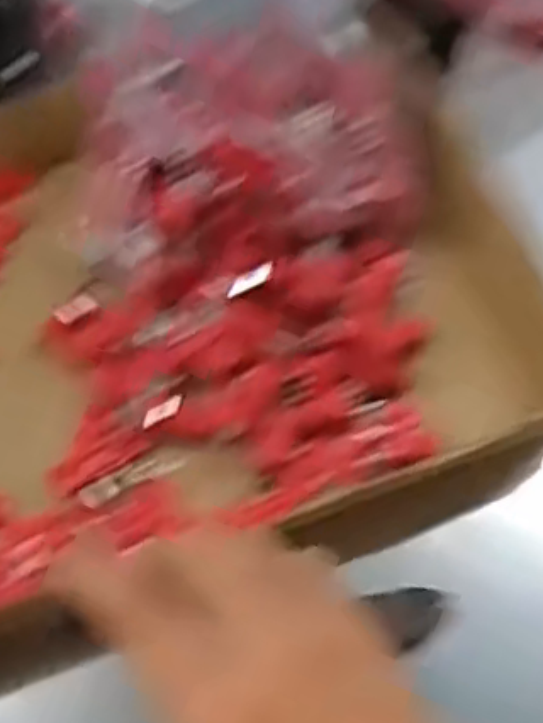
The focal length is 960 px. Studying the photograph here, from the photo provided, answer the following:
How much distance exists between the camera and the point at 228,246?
0.417 metres

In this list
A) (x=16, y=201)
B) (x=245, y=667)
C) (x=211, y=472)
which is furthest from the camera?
(x=16, y=201)

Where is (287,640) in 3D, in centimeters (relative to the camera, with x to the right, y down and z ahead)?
(0.4, 7.8, 26.0)

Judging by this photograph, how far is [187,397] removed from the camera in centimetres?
39.1

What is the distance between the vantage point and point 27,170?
469mm

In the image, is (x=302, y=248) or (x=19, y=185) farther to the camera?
(x=19, y=185)

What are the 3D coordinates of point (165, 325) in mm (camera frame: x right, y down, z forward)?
(-45, -14, 413)

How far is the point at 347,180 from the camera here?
0.418m

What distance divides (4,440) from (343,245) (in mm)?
164

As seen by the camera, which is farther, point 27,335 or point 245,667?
point 27,335

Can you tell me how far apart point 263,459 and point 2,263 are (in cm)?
16.0

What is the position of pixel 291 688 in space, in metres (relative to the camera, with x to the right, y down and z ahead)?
(0.005, 0.089, 0.253)

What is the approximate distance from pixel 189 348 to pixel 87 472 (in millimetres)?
67

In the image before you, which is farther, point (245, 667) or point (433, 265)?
point (433, 265)

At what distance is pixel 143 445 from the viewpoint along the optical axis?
1.266 ft

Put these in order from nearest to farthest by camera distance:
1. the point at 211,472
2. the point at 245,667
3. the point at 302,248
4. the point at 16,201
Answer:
the point at 245,667, the point at 211,472, the point at 302,248, the point at 16,201

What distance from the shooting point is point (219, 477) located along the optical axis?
1.226ft

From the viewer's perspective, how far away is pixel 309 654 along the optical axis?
10.21 inches

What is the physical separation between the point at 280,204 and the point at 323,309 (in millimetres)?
49

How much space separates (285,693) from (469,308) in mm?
220

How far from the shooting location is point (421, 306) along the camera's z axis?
1.402ft

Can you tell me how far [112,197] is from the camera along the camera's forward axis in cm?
42.7
